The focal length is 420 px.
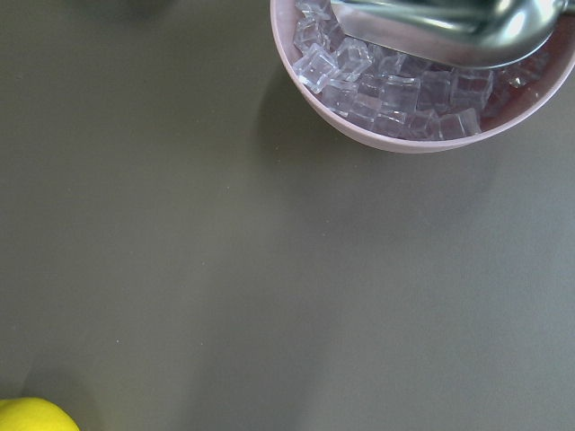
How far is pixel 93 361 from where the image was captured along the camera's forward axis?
13.56 inches

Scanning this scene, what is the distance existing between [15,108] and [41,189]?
3.39 inches

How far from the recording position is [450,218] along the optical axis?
336mm

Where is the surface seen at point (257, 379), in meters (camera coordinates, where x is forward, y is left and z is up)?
(0.330, 0.025, -0.132)

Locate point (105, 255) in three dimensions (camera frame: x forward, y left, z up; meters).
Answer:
(0.358, 0.158, -0.036)

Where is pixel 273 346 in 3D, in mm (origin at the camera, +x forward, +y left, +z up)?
(333, 12, -106)

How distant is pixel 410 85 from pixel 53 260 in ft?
1.072

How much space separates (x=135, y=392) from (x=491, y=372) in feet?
0.923

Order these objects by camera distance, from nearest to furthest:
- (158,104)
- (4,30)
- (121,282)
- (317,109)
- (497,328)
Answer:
1. (317,109)
2. (497,328)
3. (121,282)
4. (158,104)
5. (4,30)

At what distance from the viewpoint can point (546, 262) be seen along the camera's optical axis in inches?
12.76

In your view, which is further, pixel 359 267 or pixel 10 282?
pixel 10 282

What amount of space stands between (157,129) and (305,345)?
226 mm

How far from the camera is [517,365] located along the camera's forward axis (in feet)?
1.032

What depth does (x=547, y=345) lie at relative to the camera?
1.032 ft

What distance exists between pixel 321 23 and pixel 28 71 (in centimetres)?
28.5

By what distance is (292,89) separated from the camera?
0.367m

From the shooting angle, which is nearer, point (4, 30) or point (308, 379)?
point (308, 379)

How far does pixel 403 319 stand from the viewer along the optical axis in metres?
0.327

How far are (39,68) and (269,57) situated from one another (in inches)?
8.70

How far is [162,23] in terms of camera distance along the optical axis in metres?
0.389

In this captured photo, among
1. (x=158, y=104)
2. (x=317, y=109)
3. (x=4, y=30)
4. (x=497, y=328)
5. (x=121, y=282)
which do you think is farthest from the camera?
(x=4, y=30)

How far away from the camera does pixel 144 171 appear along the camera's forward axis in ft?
1.204
